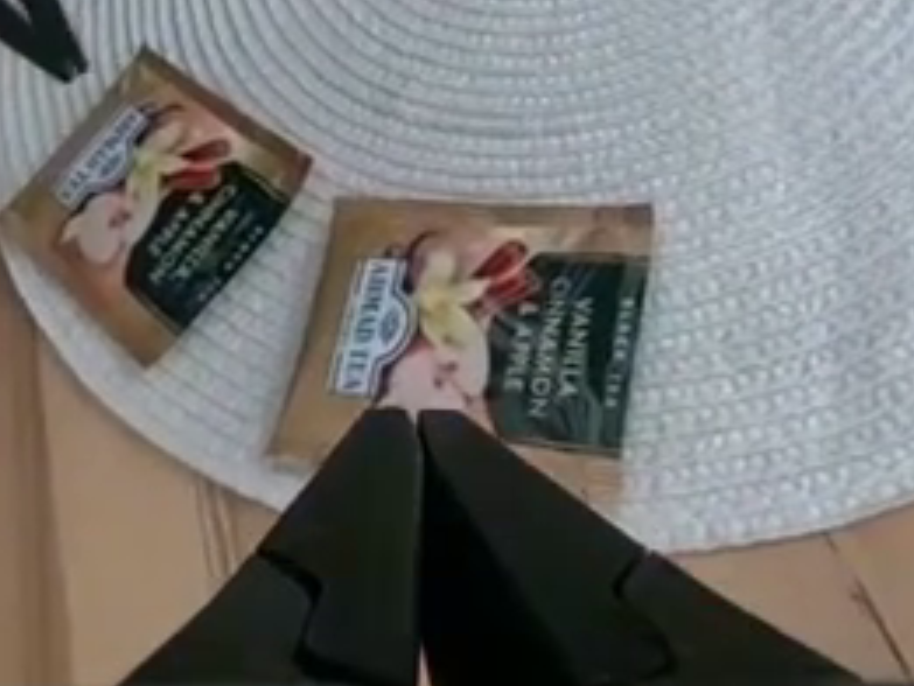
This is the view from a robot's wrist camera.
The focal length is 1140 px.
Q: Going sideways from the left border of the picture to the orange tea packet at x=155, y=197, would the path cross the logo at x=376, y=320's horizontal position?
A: no
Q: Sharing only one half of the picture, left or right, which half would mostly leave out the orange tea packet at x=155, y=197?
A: right
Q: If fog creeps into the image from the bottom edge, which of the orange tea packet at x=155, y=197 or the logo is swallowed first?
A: the logo
